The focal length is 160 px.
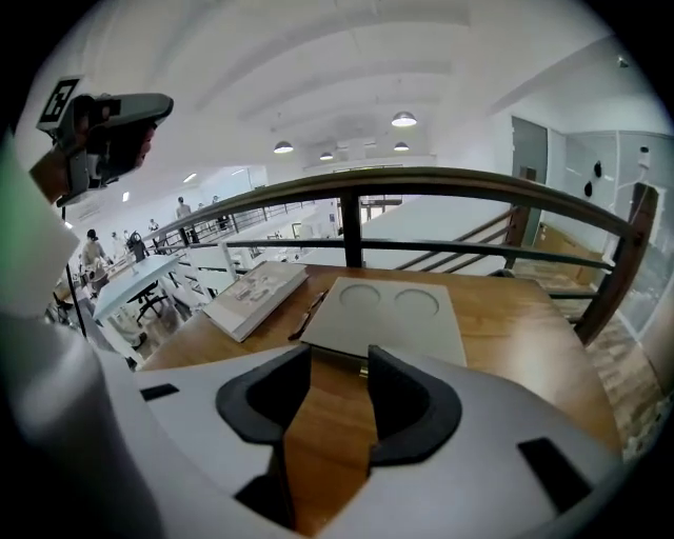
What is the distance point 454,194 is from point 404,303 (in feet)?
1.127

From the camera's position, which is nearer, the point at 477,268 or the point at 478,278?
the point at 478,278

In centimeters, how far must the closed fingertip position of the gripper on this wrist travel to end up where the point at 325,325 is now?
14.8

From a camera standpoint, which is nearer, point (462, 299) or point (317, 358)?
point (317, 358)

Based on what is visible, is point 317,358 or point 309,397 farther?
point 317,358

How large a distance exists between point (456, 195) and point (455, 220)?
1663mm

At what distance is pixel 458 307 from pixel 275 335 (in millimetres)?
395

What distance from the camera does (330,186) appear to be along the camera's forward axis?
1.490ft

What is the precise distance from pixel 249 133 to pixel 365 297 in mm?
6457

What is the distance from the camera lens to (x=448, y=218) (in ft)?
5.253

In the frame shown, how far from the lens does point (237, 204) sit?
0.604 meters

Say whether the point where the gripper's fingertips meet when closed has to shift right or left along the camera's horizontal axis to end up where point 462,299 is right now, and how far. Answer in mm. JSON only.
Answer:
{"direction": "right", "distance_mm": 295}

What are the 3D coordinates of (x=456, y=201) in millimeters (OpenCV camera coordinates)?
(1358, -772, 1494)

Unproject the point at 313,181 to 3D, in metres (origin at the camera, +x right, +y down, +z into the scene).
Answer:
(-0.078, -0.278, 0.465)

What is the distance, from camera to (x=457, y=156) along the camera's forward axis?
3.046 m

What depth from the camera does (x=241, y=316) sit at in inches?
12.15

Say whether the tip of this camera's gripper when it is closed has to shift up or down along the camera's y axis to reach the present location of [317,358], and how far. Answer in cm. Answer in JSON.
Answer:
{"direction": "down", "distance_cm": 9.7}

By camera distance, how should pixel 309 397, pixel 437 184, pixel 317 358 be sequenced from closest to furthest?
pixel 309 397
pixel 317 358
pixel 437 184

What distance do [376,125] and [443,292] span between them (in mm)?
7083

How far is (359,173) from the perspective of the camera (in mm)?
413

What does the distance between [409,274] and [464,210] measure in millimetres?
1808

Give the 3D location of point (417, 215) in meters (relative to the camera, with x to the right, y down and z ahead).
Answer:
(0.934, -0.630, 1.699)

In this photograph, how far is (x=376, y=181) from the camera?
406 mm

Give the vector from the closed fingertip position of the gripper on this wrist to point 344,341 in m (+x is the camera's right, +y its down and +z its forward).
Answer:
(0.017, 0.053, 0.113)

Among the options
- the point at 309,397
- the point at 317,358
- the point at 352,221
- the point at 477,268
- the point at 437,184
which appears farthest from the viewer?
the point at 477,268

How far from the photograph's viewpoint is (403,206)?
5.673 ft

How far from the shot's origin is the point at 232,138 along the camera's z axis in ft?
11.643
